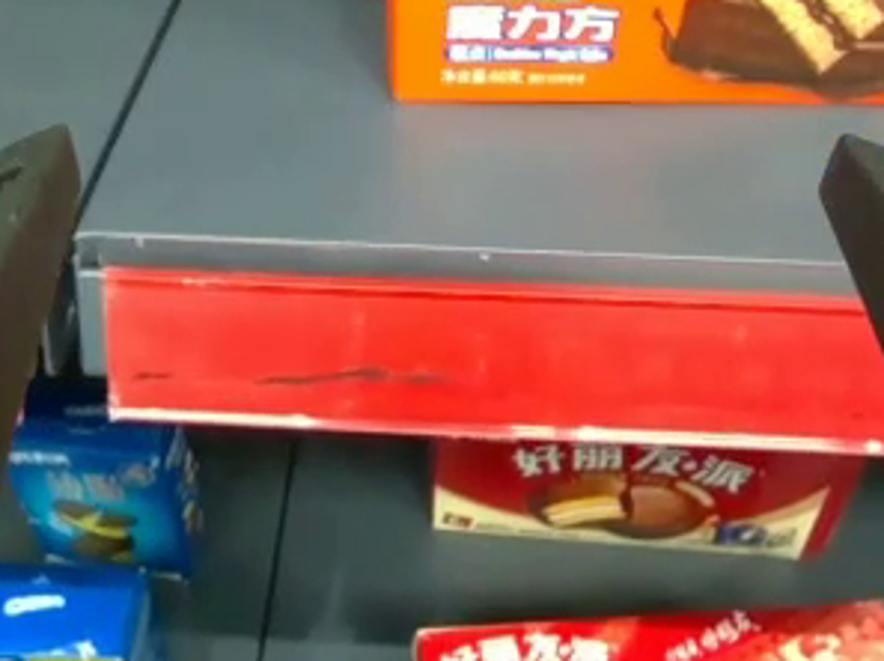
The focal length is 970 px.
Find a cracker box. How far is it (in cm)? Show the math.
Location: (602, 492)
Edge pixels: (436, 486), (841, 509)
Apparent size = sqrt((841 - 436)^2 + (509 - 486)^2) = 406 px
True size: about 26.9 cm
Distance = focal length * true size / apparent size = 970 * 26.9 / 406 = 64.3 cm
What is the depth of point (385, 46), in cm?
33.5
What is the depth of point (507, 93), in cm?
30.9
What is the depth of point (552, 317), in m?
0.25
